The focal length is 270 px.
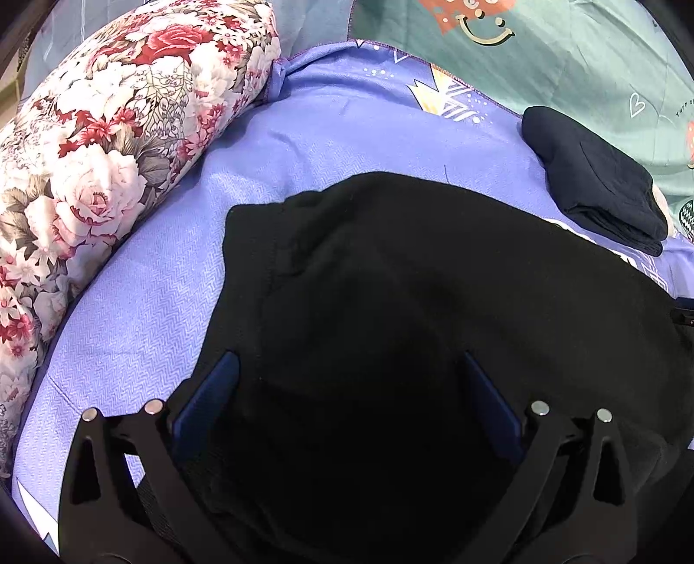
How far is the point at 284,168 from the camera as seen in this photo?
0.604 feet

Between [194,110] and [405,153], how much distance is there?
0.181 metres

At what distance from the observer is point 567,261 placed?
0.399 feet

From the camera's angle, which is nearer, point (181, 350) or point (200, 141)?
point (181, 350)

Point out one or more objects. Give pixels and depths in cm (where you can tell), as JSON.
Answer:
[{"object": "floral pillow", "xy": [100, 143]}, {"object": "purple patterned sheet", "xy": [182, 269], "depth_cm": 13.8}]

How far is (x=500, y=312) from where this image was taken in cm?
11.1

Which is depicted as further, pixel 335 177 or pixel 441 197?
pixel 335 177

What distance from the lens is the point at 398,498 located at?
77mm

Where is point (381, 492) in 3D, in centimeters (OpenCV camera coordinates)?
(1.4, 8.5, 7.9)

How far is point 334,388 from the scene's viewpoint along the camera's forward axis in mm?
98

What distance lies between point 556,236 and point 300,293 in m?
0.158

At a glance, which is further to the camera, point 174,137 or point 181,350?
point 174,137

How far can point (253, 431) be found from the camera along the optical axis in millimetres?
90

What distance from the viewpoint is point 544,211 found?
0.166 metres

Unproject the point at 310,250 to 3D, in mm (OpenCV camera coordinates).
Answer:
(-17, -12, 123)

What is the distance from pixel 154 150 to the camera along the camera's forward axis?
0.145 m

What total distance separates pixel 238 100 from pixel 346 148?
13.8cm

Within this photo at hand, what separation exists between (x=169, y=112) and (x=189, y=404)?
0.659 feet
